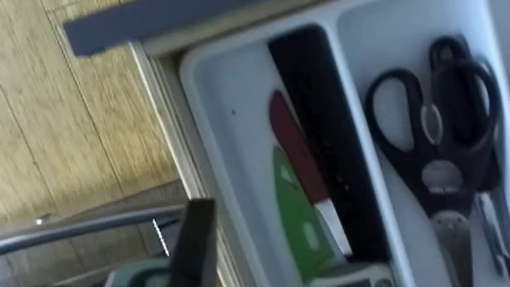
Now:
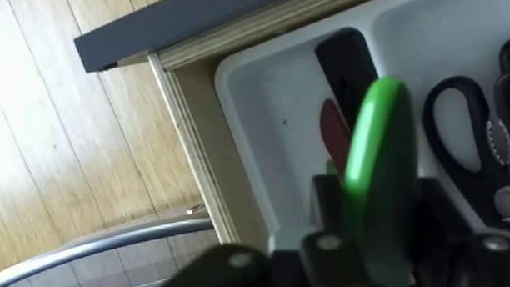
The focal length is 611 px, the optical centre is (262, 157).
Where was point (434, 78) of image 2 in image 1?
[373, 70]
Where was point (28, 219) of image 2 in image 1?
out of view
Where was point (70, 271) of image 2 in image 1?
out of view
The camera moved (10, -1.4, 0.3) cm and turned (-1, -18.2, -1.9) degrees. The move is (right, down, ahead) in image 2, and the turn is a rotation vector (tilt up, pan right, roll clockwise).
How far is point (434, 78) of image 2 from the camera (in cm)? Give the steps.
In image 1: (373, 70)
Lens distortion: small
With the camera's turn undone = (373, 70) rotated by (1, 18.2, 1.9) degrees = (598, 56)
Shift in x = 598 − 434 = 164 px
Pixels from centre = 598 − 262 = 336 px
Depth = (focal length × move right − pixels from centre × move ahead) / shift = (611 × 10 − 336 × 0.3) / 164 = (6110 − 100.8) / 164 = 6009.2 / 164 = 36.6 cm
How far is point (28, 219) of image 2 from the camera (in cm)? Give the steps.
In image 1: out of view, so can't triangulate
Depth by eye ≈ 154.0 cm
